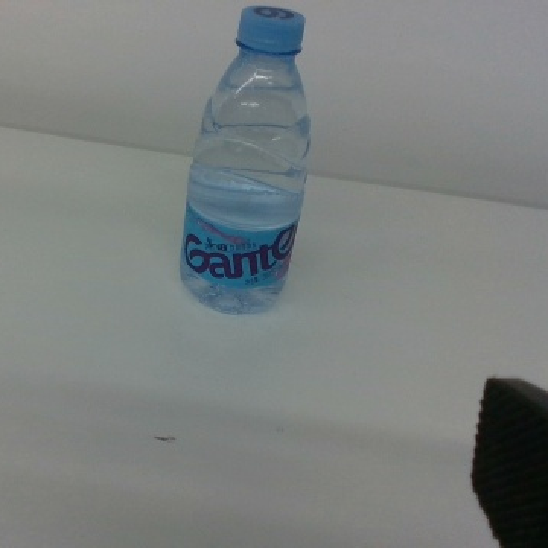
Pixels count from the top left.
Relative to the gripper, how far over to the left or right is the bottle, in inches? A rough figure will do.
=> Right: 1 inch.
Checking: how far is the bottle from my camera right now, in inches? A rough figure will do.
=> About 13 inches.
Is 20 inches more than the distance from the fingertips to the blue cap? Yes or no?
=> Yes.
